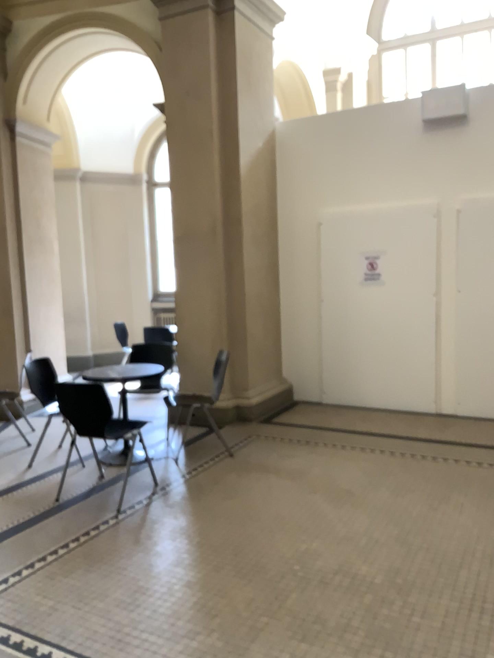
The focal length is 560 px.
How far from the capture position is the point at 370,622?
2.32m

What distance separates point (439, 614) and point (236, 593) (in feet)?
2.91

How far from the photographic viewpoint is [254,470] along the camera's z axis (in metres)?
4.15

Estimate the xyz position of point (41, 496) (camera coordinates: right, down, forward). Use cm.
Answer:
(-141, 116, 381)

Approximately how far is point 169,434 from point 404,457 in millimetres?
1861

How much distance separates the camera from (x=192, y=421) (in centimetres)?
498

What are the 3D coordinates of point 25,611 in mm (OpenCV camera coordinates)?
(-977, 1252, 2445)

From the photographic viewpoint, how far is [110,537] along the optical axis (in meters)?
3.16

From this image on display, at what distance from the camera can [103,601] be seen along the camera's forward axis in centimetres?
252

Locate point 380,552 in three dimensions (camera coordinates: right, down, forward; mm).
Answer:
(686, 1167, 2877)

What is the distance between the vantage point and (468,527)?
10.3 feet

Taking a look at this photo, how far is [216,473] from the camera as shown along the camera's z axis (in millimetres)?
4113

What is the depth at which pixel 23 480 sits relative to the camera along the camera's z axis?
4109mm

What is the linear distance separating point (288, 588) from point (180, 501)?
1232mm

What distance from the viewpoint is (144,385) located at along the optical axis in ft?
14.6
